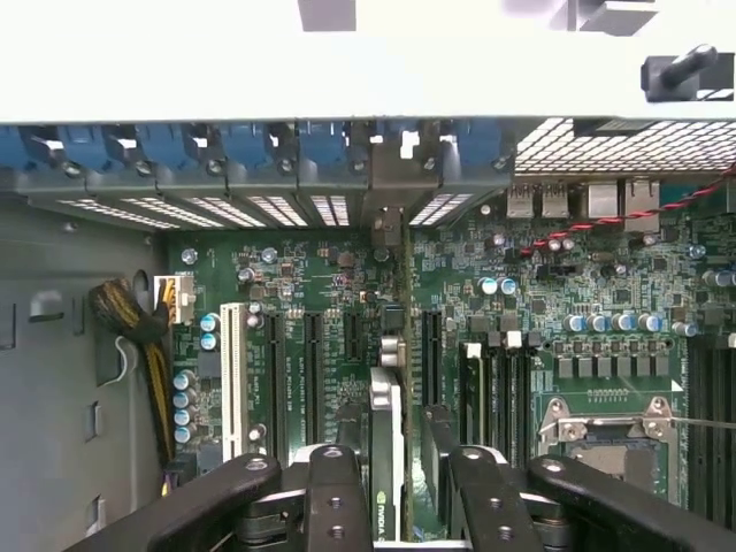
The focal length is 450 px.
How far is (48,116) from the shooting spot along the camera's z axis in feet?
0.289

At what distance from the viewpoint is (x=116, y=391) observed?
196 mm

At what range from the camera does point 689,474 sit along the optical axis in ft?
0.797

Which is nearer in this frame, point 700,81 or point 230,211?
point 700,81

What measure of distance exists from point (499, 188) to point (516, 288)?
11.6 centimetres

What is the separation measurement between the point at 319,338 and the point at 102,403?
0.329 feet

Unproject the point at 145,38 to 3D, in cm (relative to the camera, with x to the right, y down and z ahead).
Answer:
(-4.3, -4.7, 8.7)

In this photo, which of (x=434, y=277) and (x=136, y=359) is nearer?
(x=136, y=359)

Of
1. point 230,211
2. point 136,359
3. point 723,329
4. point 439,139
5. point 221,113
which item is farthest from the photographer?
point 723,329

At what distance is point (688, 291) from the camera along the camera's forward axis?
0.243 metres

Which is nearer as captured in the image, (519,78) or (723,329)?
(519,78)

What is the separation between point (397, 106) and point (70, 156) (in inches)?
3.57

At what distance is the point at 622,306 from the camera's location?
0.794 feet

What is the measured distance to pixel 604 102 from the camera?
0.294ft

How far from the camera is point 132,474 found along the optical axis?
8.21 inches

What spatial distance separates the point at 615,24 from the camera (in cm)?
23.6

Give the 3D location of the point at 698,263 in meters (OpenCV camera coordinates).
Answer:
(0.180, -0.010, 0.243)

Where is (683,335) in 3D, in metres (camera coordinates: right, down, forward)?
(0.170, 0.029, 0.240)

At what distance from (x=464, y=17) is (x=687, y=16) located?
13.2cm

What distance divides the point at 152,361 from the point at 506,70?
20.0 centimetres

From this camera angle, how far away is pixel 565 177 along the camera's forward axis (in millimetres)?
209

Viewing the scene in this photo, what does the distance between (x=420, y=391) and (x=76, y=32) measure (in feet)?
0.664

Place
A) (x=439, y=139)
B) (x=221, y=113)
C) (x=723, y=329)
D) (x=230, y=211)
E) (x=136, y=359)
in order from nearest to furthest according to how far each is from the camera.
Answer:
(x=221, y=113)
(x=439, y=139)
(x=230, y=211)
(x=136, y=359)
(x=723, y=329)
